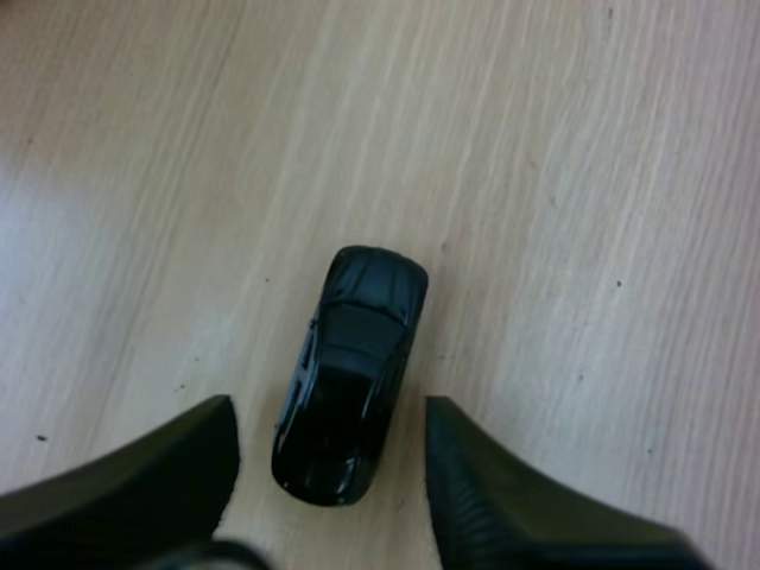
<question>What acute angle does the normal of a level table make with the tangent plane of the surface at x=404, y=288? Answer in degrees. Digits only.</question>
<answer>72</answer>
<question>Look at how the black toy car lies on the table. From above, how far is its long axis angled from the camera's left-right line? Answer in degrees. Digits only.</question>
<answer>73</answer>
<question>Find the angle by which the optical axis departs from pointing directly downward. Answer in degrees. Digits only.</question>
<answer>7</answer>
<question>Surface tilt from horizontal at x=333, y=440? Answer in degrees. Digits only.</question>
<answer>10</answer>
